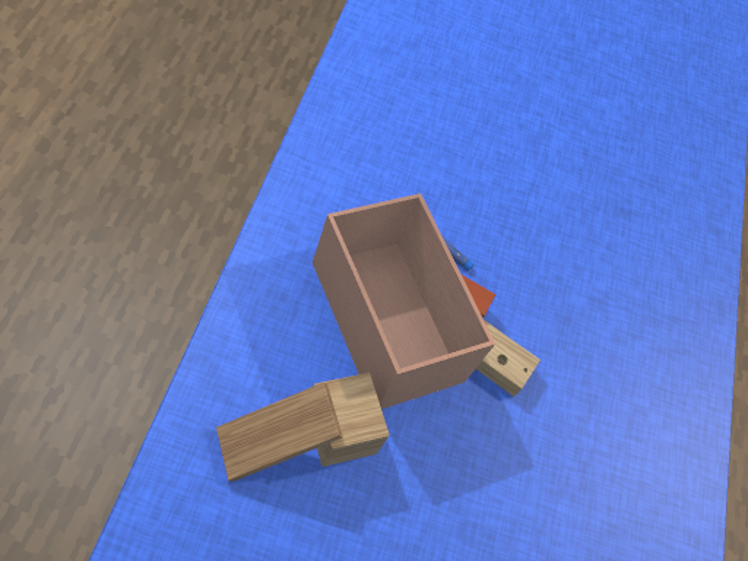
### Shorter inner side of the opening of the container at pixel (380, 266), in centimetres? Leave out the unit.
10.7

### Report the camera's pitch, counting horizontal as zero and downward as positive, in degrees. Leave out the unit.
58

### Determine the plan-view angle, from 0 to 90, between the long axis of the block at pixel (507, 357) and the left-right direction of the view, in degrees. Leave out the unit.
34

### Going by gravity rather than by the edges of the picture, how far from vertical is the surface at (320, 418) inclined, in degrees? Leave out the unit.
57

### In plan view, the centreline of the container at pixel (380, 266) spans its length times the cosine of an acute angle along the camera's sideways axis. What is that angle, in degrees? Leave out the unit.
67

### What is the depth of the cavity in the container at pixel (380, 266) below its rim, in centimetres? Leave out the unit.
10.2

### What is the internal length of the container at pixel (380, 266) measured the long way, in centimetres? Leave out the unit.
18.9

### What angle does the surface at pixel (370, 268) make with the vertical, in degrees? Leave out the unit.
90

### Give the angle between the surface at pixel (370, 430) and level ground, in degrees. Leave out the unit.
1

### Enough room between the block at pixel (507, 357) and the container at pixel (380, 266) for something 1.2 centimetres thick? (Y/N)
N

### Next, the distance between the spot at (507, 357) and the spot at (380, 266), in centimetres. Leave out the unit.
18.7

